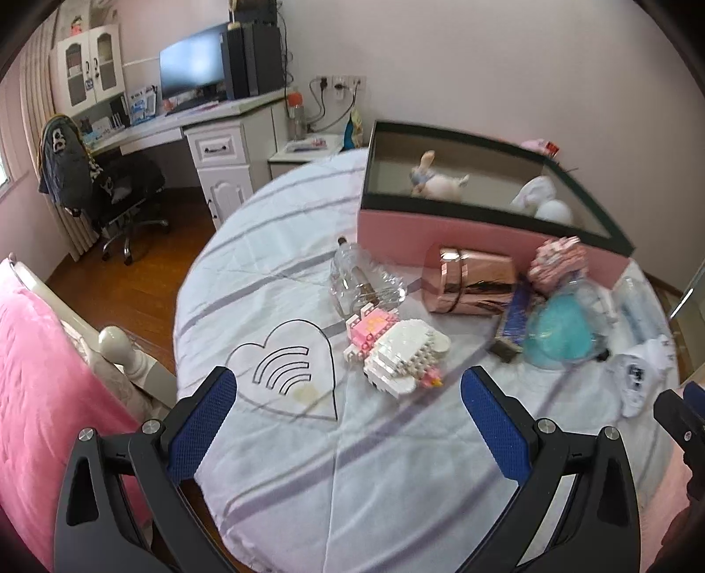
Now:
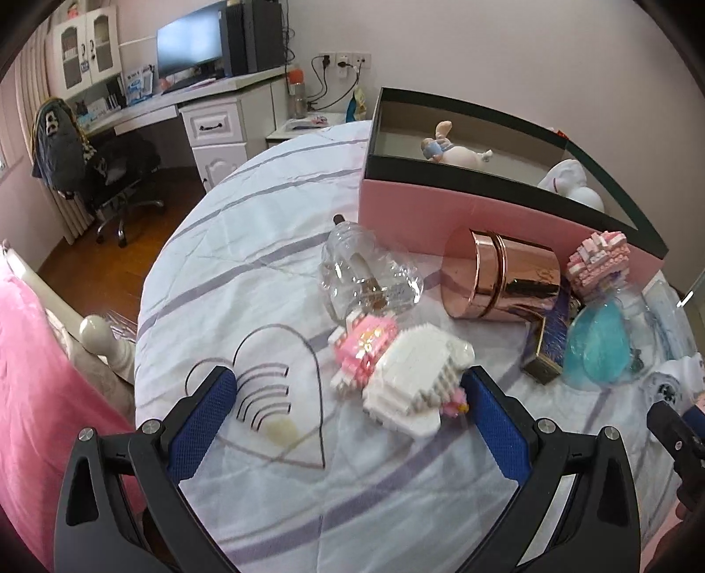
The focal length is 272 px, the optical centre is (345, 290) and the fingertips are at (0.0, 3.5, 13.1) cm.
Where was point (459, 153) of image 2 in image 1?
[439, 182]
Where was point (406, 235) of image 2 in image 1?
[394, 251]
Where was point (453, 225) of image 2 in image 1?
[431, 242]
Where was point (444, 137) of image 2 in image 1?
[427, 167]
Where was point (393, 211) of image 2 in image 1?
[383, 234]
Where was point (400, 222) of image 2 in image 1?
[389, 242]
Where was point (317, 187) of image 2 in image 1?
[323, 214]
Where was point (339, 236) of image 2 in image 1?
[343, 253]
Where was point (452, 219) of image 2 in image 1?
[430, 238]
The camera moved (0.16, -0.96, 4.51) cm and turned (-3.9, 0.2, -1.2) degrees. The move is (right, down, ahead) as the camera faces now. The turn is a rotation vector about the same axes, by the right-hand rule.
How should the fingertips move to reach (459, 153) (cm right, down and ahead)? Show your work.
Match in image 1: (439, 182)
Lens distortion: too large to triangulate
Estimated depth ≈ 17.0 cm
Right of the camera ≈ 8.4 cm
Down from the camera ≈ -10.1 cm
Offset = (right, down, depth) - fingertips = (8.4, -10.1, 17.0) - (0.0, 3.5, 13.1) = (8.4, -13.6, 3.9) cm
If I closed now, would that point be between the fingertips? no
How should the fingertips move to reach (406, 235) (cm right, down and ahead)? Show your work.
Match in image 1: (394, 251)
Lens distortion: too large to triangulate
Estimated depth ≈ 15.2 cm
Right of the camera ≈ 3.5 cm
Down from the camera ≈ -3.2 cm
Offset = (right, down, depth) - fingertips = (3.5, -3.2, 15.2) - (0.0, 3.5, 13.1) = (3.5, -6.7, 2.1) cm
If I closed now, would that point be between the fingertips? no
